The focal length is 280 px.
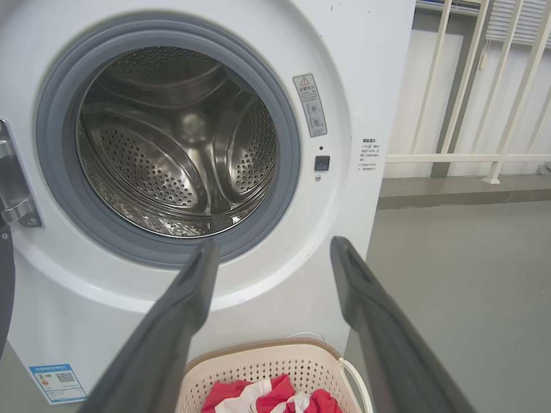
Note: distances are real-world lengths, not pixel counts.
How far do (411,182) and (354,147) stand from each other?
1.234m

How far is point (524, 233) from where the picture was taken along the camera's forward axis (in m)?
1.125

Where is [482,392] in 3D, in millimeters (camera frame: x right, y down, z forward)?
(416, 374, 551)

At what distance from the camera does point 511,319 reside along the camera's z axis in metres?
0.722

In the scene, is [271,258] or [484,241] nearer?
[271,258]

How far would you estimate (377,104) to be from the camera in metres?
0.357

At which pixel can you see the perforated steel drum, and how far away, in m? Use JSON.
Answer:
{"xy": [176, 143], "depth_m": 0.689}

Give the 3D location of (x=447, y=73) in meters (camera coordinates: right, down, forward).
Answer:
(0.830, -0.643, 1.313)

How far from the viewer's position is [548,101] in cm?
138.4

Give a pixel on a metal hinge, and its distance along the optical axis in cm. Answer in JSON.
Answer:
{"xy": [6, 172], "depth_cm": 30.0}

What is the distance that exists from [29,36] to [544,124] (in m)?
2.109

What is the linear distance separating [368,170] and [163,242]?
0.322 m

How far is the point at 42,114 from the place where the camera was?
29.5 cm

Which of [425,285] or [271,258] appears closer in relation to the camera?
[271,258]

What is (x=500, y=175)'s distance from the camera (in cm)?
158.7

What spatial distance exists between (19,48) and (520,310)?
3.771ft

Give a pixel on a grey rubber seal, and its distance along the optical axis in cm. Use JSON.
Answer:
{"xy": [56, 172], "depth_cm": 32.7}

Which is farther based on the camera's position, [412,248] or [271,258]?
[412,248]

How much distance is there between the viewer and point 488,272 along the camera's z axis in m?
0.903

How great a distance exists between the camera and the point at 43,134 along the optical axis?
305 millimetres
